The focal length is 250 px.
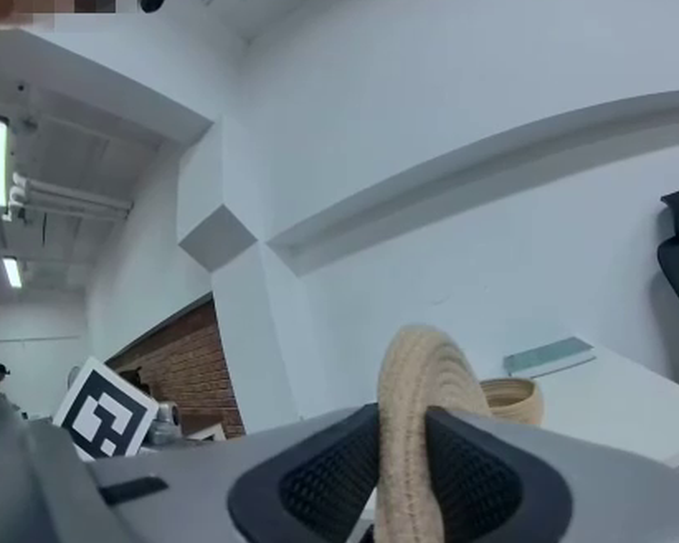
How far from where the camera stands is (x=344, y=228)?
107.3 cm

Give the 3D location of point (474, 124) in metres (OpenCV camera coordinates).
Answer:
(0.412, -0.488, 0.661)

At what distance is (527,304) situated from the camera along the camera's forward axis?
26.24 inches

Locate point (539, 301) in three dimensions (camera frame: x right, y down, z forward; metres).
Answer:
(0.652, 0.095, 0.646)

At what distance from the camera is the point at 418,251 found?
2.920 ft

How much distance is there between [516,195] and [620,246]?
0.417 metres

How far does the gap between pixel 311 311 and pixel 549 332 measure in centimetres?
96.1

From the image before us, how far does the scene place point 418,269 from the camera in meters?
0.884

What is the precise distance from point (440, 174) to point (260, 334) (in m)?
0.953

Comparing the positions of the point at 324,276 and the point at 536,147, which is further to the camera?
the point at 324,276

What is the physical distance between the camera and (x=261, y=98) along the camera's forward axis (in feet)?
4.073

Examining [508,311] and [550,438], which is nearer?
[550,438]

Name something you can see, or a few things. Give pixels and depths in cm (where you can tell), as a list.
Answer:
- lid (413, 431): 9.2 cm
- box (512, 398)

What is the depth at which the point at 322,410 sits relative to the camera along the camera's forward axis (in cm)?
98.7

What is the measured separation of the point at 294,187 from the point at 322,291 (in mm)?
454

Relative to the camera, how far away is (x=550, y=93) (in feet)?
1.728

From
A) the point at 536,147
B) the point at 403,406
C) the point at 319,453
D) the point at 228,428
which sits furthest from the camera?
the point at 228,428

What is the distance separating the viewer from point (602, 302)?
524 mm
